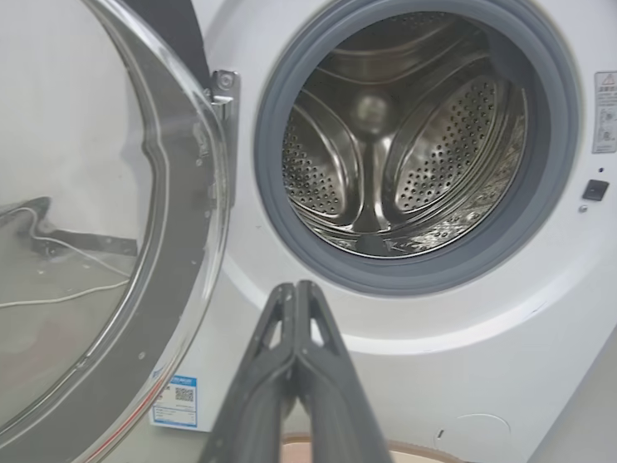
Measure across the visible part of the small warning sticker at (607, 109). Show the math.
True size: about 8.1 cm
Edges: (606, 152), (609, 71)
Apparent size = sqrt((609 - 606)^2 + (152 - 71)^2) = 81 px
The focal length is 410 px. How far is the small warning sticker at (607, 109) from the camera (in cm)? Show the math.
Distance = focal length * true size / apparent size = 410 * 8.1 / 81 = 41.0 cm
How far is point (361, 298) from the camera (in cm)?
52.8
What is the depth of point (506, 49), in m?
0.398
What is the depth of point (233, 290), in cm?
50.9
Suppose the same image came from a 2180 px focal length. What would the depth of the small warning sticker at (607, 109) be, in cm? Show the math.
Distance = focal length * true size / apparent size = 2180 * 8.1 / 81 = 218.0 cm
